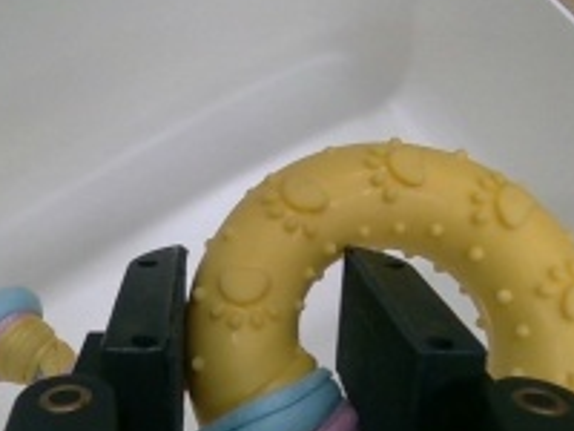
### Between the surface at 47,406 and the surface at 558,248, what's the distance in centimetres?
Close to 7.5 cm.

### How far is the surface at 543,392 to the surface at 222,326 in centimetres?
They're about 4.3 cm apart.

### The surface at 558,248 or the surface at 543,392, which one's closer?
The surface at 543,392, by the look of it.

### In this picture, how far from the camera is the surface at 47,406 in centimetres?
That's 6.4 cm.

### How much distance lies between the surface at 276,191 and the surface at 558,260, point to point in centimetres?
It comes to 4.2 cm.

### From where this photo was taken, how far away is the surface at 328,297 in centimetres?
It's 25.1 cm away.

